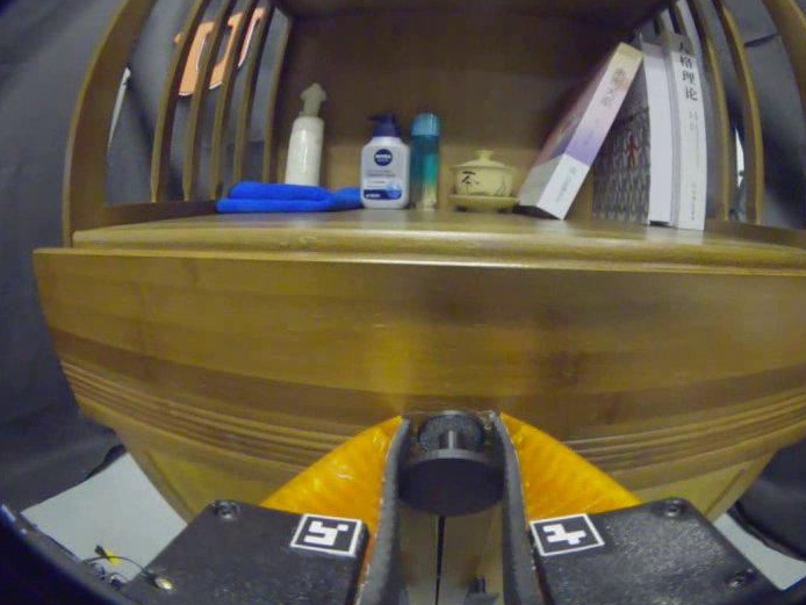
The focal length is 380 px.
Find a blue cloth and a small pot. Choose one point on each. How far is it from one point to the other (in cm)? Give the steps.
Blue cloth: pixel (253, 195), depth ~ 34.3 cm
Small pot: pixel (480, 175), depth ~ 41.0 cm
Offset across the image ~ 24.1 cm
Depth offset = 41.0 - 34.3 = 6.7 cm
Total distance = sqrt(offset across the image**2 + depth offset**2) = sqrt(24.1**2 + 6.7**2) = 25.0 cm
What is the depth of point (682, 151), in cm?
31.2
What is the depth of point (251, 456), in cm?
15.3
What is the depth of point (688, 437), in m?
0.162
